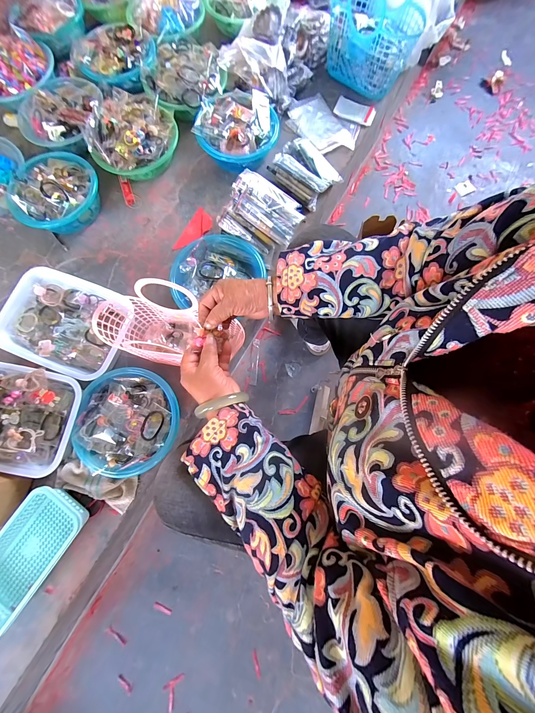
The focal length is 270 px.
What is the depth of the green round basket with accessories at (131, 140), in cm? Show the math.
Opposite edges: (88, 118), (172, 156)
Physical size: about 25.9 cm
Size in the image = sqrt((172 - 88)^2 + (156 - 118)^2) = 92 px
Depth = focal length * physical size / size in the image = 270 * 25.9 / 92 = 76.0 cm
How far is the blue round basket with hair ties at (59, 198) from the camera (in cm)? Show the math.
Opposite edges: (6, 195), (100, 195)
Physical size: about 24.9 cm
Size in the image = 100 - 6 = 94 px
Depth = focal length * physical size / size in the image = 270 * 24.9 / 94 = 71.5 cm
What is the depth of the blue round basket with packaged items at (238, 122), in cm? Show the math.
Opposite edges: (192, 130), (279, 130)
Physical size: about 24.6 cm
Size in the image = 279 - 192 = 87 px
Depth = focal length * physical size / size in the image = 270 * 24.6 / 87 = 76.3 cm
